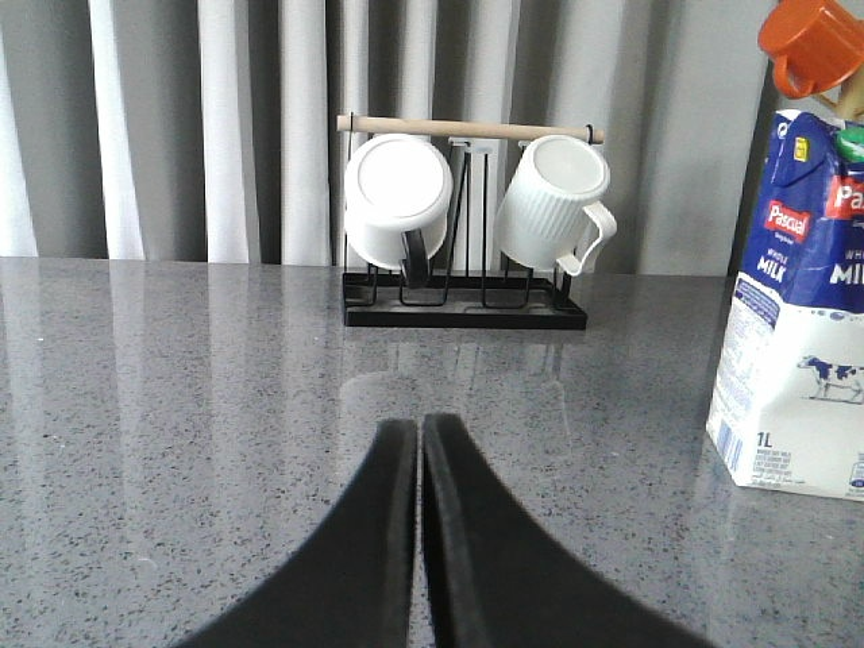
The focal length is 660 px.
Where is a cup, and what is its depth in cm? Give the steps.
Pixel: (550, 205)
Edges: (535, 269), (590, 146)
Span in pixels = √((590 - 535)² + (269 - 146)²) = 135 px
Real span ≈ 11.9 cm
Distance from the camera = focal length × real span / span in pixels = 660 × 11.9 / 135 = 58.2 cm
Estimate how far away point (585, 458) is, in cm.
39.2
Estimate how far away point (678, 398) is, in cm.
47.9
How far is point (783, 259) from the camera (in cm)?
35.8
